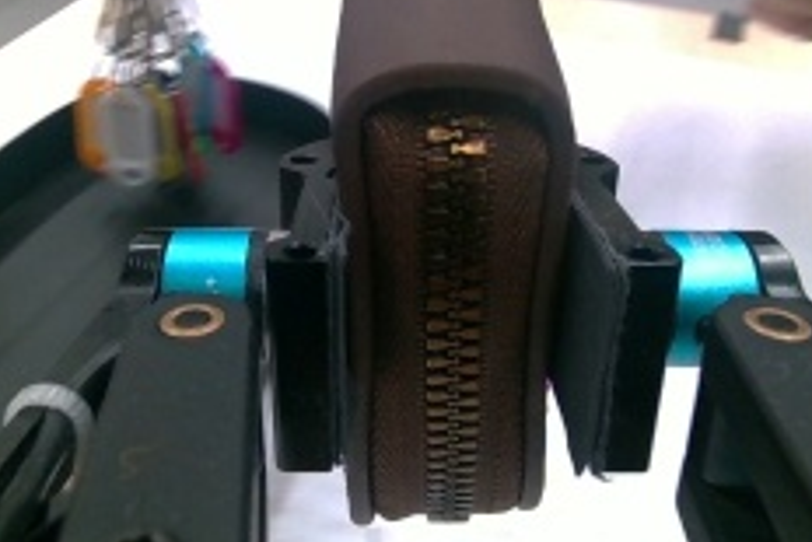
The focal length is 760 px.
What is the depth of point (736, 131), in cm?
41.3
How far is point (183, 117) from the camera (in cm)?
32.2
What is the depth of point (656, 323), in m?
0.078
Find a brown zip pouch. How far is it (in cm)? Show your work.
Location: (453, 134)
Opposite edges: (337, 185), (568, 185)
Span in pixels = 568 - 337 = 231 px
True span ~ 2.6 cm
Distance = focal length * true span / span in pixels = 760 * 2.6 / 231 = 8.6 cm
